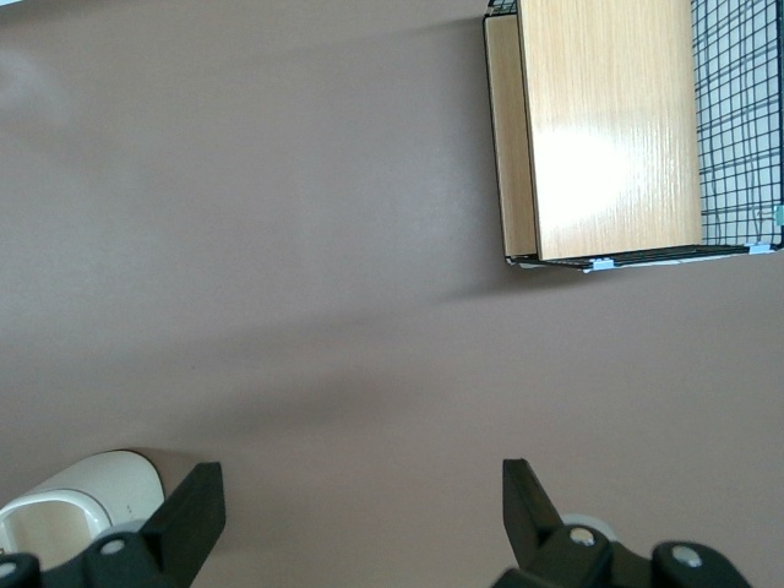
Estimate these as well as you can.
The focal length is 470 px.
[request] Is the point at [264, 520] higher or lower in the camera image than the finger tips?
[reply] Lower
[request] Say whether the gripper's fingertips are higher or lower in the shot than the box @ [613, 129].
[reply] Lower
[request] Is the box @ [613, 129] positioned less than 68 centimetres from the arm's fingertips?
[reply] Yep
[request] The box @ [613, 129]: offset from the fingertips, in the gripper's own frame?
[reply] Right by 20.9 centimetres, then up by 17.0 centimetres, then forward by 30.8 centimetres
